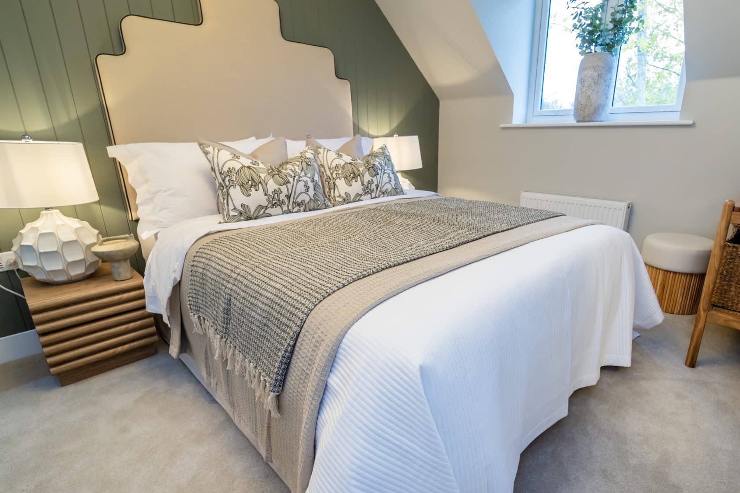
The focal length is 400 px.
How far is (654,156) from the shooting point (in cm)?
258

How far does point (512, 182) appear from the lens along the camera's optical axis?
11.3ft

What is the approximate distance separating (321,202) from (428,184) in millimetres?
2046

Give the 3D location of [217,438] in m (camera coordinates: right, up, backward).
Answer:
(-0.56, -0.73, -1.56)

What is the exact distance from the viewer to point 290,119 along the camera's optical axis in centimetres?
289

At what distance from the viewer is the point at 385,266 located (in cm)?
123

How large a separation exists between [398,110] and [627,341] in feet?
8.58

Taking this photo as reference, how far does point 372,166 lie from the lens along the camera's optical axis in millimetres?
2379

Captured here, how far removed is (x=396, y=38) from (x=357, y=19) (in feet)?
1.33

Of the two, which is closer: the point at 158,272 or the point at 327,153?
the point at 158,272

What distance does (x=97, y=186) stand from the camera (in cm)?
231

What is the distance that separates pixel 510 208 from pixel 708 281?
0.96 metres

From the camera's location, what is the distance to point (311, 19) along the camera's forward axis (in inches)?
116

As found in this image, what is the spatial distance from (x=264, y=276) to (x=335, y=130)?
6.88 feet

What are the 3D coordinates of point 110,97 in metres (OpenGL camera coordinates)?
(-1.32, 0.76, -2.28)

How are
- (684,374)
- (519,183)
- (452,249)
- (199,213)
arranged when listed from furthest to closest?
(519,183)
(199,213)
(684,374)
(452,249)

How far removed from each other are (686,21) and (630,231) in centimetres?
134

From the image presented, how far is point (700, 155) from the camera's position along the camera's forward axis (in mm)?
2391

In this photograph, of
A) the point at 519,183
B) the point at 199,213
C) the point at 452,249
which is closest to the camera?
the point at 452,249

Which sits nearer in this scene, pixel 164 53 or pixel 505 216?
pixel 505 216

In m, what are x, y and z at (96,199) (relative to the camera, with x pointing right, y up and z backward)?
(-1.18, 0.20, -1.93)

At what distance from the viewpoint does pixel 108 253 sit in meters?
1.94

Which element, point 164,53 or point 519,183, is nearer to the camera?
point 164,53
